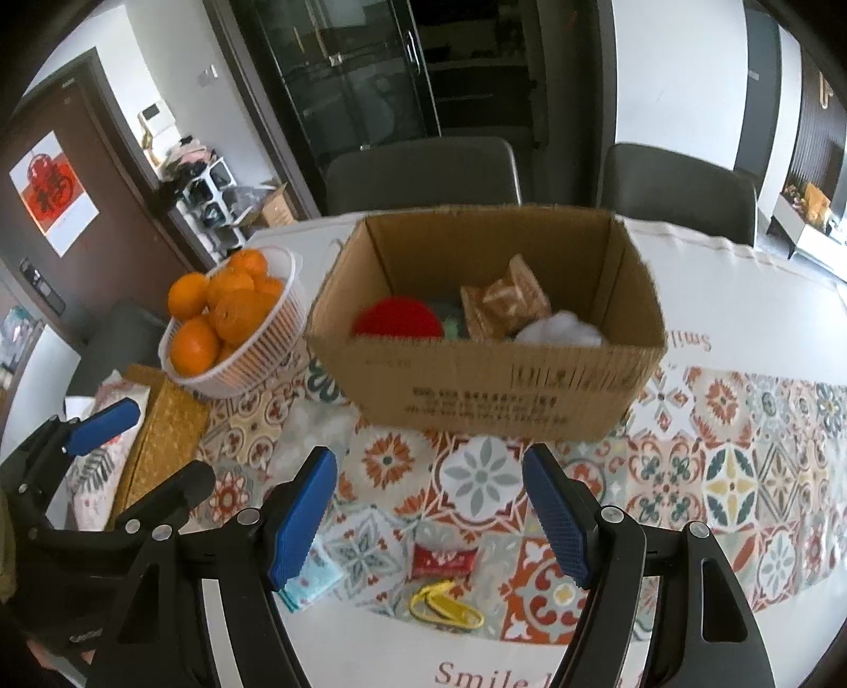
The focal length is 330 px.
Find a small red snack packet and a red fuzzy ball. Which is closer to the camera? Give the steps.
Small red snack packet: at (445, 562), depth: about 23.0 cm
Red fuzzy ball: at (398, 316), depth: about 26.5 cm
Comparison: 23.0 < 26.5
Closer to the camera: small red snack packet
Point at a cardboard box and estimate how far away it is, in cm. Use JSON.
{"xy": [477, 388], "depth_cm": 21.5}
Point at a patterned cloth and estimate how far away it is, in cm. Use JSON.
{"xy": [445, 490], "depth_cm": 28.2}
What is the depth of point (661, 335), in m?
0.155
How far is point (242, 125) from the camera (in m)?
1.087
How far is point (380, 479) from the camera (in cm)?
29.9
